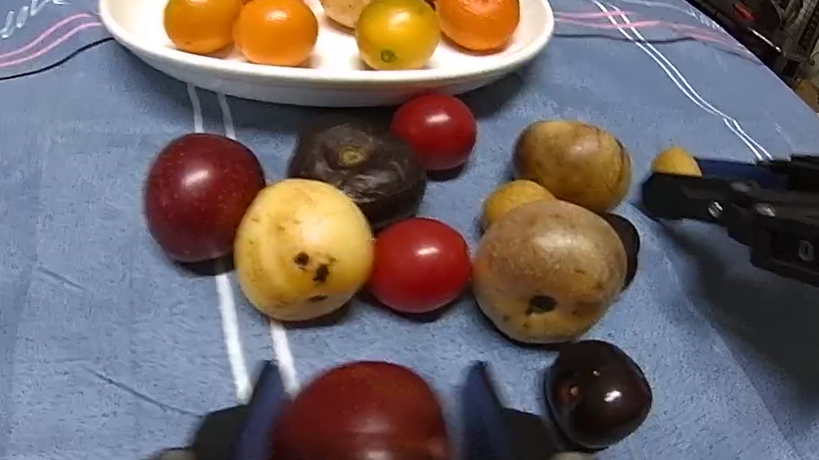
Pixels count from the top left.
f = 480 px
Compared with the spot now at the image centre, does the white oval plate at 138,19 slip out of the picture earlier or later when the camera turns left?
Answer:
Later
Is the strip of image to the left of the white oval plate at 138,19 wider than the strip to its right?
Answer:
No
